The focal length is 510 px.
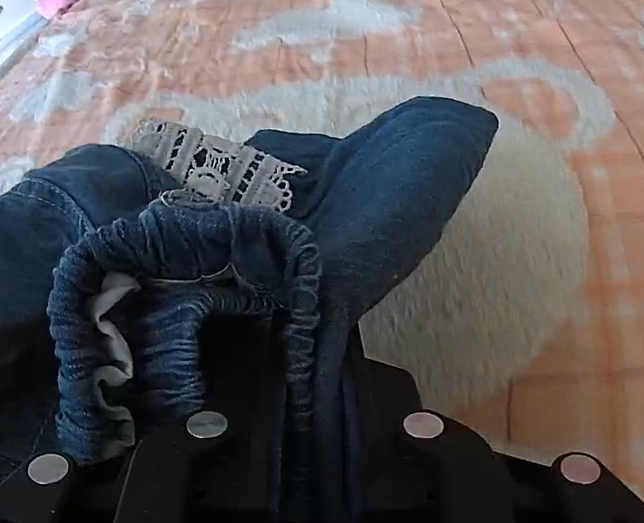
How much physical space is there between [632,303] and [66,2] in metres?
1.089

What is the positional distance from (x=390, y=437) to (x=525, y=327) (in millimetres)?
126

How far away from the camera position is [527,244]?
0.699 ft

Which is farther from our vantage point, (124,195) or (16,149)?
(16,149)

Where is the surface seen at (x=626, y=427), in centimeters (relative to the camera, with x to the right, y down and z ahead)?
(10.5, 6.1, 14.8)

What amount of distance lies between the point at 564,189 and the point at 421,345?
10.6cm

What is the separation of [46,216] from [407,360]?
0.141 metres

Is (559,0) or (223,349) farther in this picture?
(559,0)

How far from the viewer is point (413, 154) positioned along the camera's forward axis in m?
0.148

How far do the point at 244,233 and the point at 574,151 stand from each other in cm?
20.8

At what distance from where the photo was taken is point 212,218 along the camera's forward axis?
9.9 centimetres

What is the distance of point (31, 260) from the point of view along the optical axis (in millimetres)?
145

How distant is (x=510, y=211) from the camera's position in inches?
8.95

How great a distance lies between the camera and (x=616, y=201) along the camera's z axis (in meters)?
0.211

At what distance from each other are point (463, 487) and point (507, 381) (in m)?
0.120

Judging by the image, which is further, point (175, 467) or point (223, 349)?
point (223, 349)

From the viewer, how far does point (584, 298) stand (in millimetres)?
187

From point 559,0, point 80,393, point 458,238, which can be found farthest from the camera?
point 559,0

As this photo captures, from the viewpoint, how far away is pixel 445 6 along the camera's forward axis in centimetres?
37.0

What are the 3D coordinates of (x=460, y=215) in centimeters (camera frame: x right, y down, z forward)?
(6.6, -2.1, 23.5)

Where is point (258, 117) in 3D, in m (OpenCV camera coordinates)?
(-0.044, -0.100, 0.342)

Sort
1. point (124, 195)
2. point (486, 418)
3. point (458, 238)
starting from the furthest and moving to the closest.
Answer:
point (458, 238)
point (486, 418)
point (124, 195)

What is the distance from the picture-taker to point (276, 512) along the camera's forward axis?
0.067 metres
